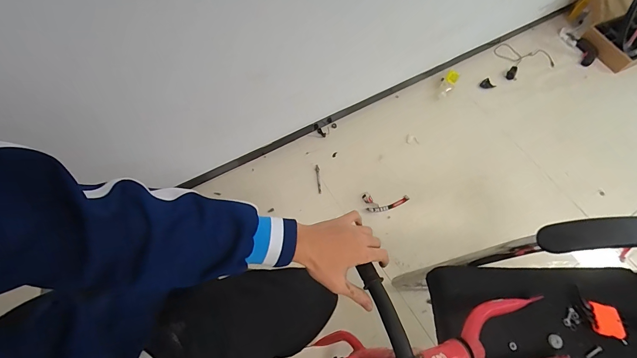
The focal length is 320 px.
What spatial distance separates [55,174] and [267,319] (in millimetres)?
380

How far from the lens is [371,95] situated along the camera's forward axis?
129.1 cm

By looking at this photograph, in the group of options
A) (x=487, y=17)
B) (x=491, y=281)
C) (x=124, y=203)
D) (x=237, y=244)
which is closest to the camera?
(x=124, y=203)

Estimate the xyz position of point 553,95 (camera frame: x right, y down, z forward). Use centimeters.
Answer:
(111.2, -39.6, 152.4)

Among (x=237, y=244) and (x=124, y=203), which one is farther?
(x=237, y=244)

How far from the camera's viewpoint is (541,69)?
157.6 cm

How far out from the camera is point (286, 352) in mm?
572

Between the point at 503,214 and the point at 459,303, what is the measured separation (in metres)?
0.688

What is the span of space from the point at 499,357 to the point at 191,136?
770 mm

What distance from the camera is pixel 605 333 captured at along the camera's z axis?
564 millimetres

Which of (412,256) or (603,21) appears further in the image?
(603,21)

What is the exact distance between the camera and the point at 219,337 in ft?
1.670

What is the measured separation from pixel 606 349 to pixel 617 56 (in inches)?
62.82

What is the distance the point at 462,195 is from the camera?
1.189 meters

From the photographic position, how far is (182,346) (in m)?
0.475

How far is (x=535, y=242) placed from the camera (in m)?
0.521

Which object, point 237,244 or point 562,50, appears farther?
point 562,50

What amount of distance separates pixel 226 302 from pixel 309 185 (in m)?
0.667

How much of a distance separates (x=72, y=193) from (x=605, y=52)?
7.082ft

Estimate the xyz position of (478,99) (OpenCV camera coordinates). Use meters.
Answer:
(0.709, -0.353, 1.433)

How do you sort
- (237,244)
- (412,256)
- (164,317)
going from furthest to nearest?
1. (412,256)
2. (164,317)
3. (237,244)

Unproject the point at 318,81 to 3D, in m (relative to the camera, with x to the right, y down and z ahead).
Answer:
(0.001, -0.291, 0.959)

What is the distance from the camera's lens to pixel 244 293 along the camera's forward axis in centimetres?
54.3
